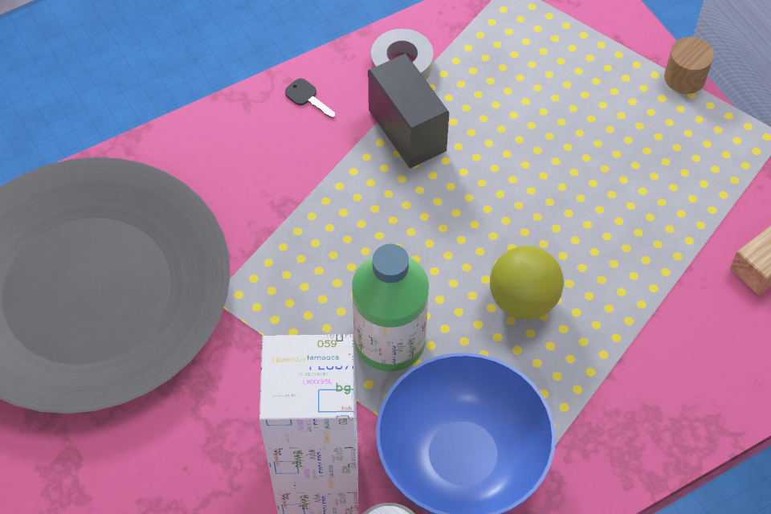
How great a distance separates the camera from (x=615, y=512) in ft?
3.744

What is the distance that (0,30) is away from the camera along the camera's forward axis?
2596 millimetres

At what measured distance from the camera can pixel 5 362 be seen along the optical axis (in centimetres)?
120.0

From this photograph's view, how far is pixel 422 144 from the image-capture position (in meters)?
1.295

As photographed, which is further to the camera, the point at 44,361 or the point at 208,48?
the point at 208,48

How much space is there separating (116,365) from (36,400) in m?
0.077

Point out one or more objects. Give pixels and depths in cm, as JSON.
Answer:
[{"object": "plate", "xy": [104, 283], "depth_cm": 125.1}, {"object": "box", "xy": [310, 422], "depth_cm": 96.8}]

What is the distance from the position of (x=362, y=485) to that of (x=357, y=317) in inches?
5.67

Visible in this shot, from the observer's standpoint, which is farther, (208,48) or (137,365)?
(208,48)

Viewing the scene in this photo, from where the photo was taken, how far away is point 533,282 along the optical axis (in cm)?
118.3

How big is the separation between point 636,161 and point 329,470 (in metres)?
0.479

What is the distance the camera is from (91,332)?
1.224m

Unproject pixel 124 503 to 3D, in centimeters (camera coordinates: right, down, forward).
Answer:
(-22.3, 21.0, 114.5)

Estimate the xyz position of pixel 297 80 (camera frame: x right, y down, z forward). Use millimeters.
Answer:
(-90, -180, 1372)

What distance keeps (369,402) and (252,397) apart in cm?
10.4

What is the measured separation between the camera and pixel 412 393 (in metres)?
1.169

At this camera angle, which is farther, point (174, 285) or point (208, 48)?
point (208, 48)

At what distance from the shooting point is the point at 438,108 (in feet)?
4.183
